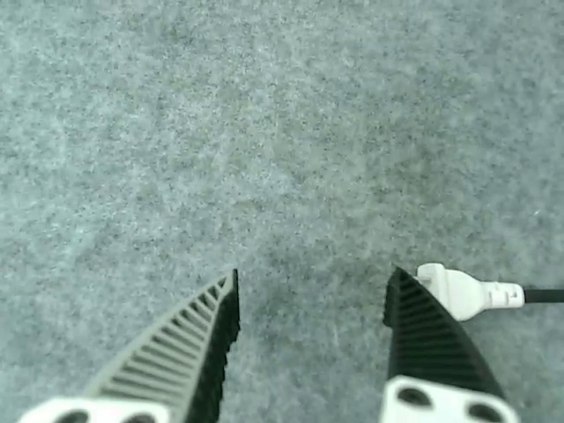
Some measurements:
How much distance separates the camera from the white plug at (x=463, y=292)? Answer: 14.9 centimeters
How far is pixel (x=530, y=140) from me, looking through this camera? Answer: 18.3 centimeters
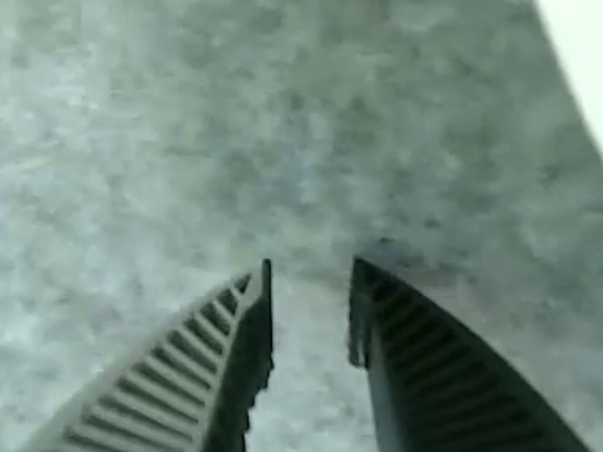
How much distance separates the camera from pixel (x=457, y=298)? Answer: 12.6 centimeters
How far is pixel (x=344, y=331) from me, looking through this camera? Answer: 13.2 centimeters
